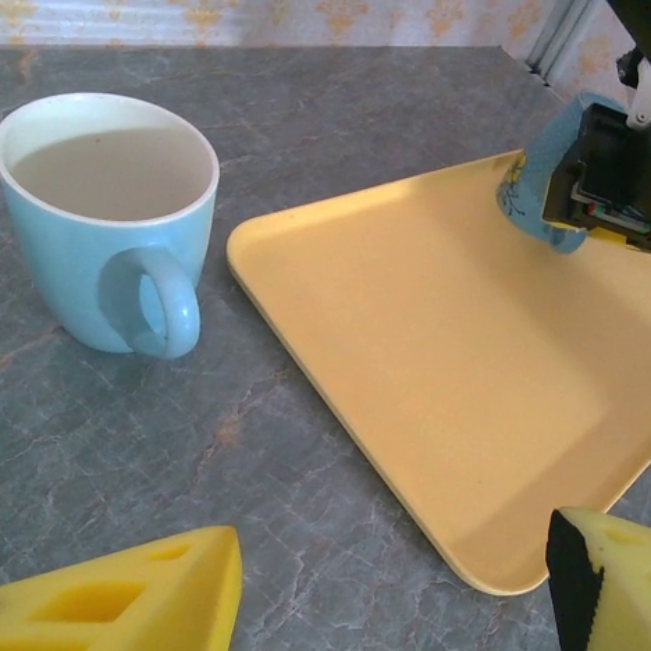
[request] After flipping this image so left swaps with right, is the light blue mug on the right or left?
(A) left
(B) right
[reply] (B) right
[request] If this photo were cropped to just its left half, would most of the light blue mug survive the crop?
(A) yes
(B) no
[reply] (A) yes
